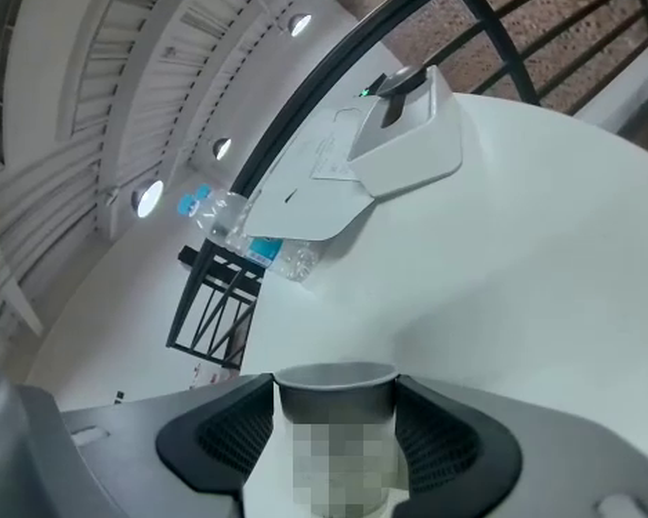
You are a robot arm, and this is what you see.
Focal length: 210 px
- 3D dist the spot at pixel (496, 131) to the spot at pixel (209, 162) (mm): 6669
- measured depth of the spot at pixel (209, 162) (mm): 5274
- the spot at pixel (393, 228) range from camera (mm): 227
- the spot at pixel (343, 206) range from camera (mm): 265
